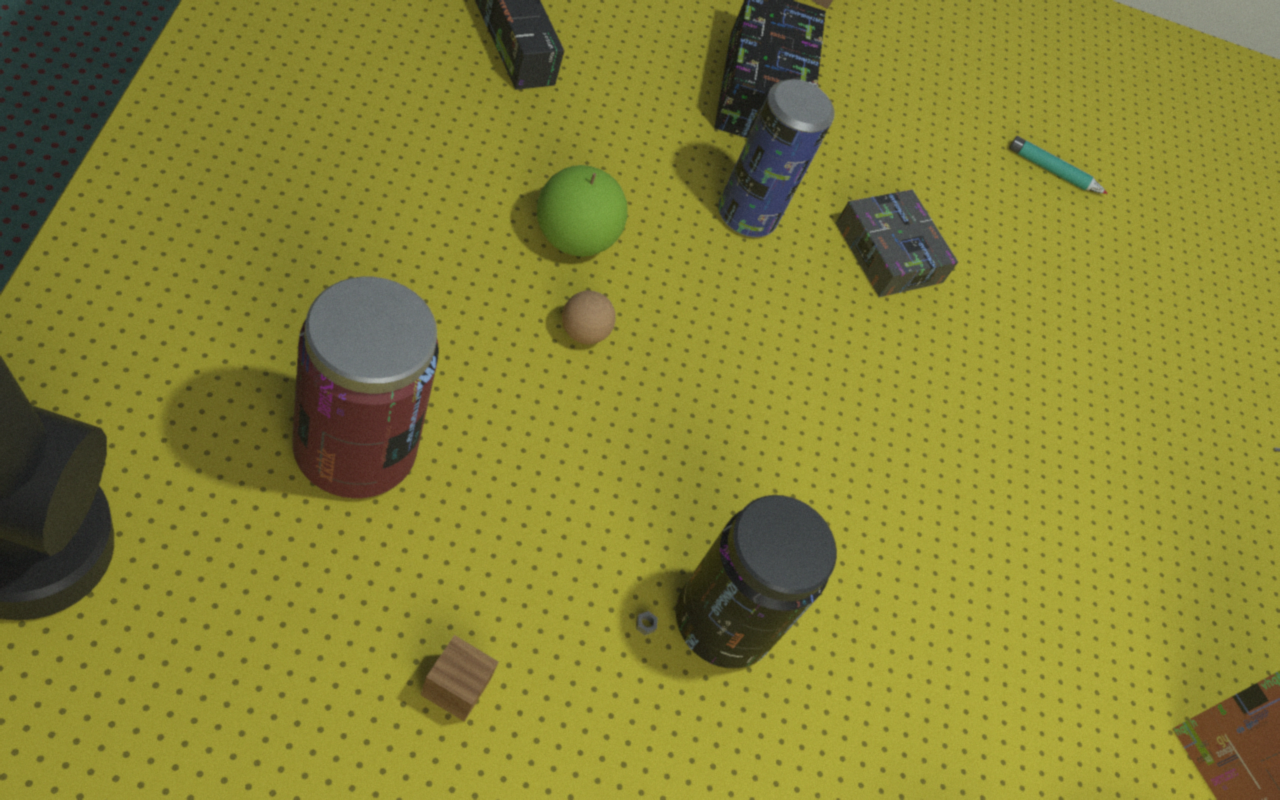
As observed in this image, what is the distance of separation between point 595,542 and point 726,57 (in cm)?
51.5

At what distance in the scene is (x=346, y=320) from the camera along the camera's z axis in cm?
75.4

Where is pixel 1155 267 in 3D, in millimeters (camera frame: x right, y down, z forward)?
(469, -120, 1175)

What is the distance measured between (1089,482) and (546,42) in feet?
1.85

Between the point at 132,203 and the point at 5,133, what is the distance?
0.90 metres

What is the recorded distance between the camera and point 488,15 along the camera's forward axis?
1.11m

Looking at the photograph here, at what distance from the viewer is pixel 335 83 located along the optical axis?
3.421 ft

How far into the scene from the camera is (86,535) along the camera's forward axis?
76.0 centimetres

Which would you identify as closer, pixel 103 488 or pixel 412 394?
pixel 412 394

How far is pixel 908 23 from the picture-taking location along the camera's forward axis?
1.27m

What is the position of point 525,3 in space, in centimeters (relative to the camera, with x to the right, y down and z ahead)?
(-9.6, -33.4, 108.8)

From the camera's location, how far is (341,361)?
0.74 meters

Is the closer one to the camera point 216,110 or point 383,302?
point 383,302

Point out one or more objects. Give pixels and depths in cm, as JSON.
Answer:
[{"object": "box", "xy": [896, 242], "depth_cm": 106.5}, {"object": "jar", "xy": [756, 581], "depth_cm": 75.9}]

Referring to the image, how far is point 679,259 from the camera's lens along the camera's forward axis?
103.6 centimetres

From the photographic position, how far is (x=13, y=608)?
0.74 m

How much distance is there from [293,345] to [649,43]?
1.501 feet

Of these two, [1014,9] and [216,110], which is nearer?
[216,110]
